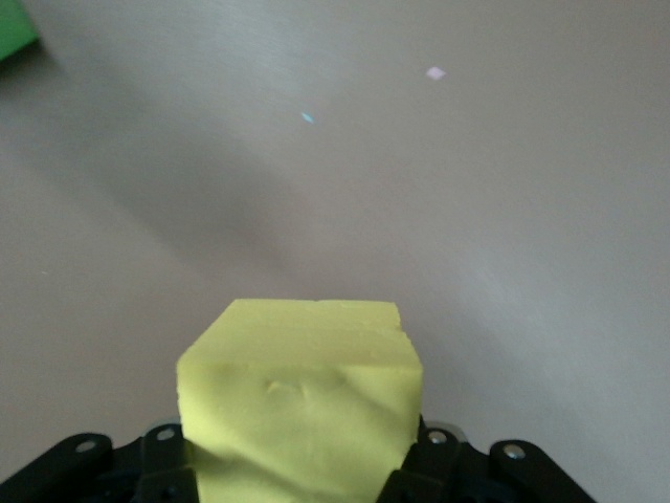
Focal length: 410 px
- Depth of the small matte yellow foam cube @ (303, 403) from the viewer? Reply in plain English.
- In camera coordinates, the small matte yellow foam cube @ (303, 403) has a depth of 10.1 centimeters.
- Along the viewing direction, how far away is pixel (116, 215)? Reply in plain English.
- Pixel (116, 215) appears at a camera distance of 29.5 centimeters.
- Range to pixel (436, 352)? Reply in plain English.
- The camera is separated from pixel (436, 352) by 31.1 centimeters.
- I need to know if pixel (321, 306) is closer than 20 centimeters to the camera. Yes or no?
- Yes.
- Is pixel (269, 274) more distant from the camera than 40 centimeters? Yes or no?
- No.
